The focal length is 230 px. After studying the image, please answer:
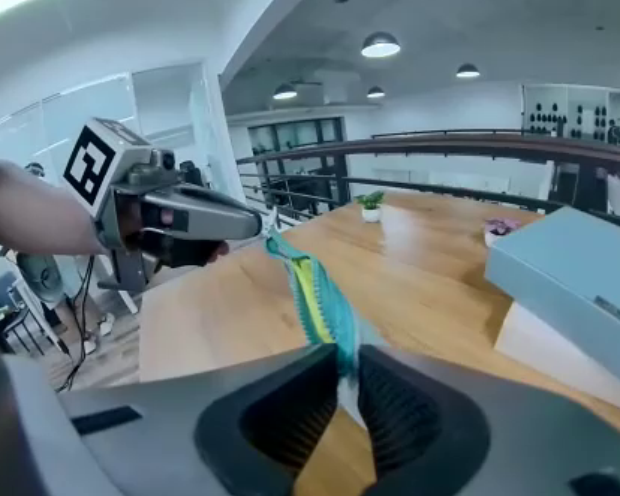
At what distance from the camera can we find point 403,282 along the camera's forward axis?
0.394 m

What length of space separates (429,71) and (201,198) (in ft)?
20.239

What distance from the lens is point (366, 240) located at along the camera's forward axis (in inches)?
22.42

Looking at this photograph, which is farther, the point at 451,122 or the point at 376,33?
the point at 451,122

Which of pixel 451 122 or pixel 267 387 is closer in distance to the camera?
pixel 267 387

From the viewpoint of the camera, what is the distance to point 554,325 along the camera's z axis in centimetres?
15.3

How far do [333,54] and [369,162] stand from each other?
2988 millimetres

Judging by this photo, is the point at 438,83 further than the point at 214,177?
Yes

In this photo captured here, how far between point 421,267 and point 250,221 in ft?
1.156

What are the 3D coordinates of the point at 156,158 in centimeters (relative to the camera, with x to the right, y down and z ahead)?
(-16.0, -8.8, 20.7)

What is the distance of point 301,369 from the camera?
0.284 feet

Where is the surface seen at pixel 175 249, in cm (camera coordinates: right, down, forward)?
(-14.5, 0.3, 23.6)

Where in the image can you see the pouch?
[310,291]

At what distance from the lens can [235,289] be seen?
1.649 ft

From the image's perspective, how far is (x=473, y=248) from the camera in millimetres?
423

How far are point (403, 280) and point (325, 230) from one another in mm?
333

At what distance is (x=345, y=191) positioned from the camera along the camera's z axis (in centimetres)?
145.7

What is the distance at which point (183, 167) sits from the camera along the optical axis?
151.30 inches
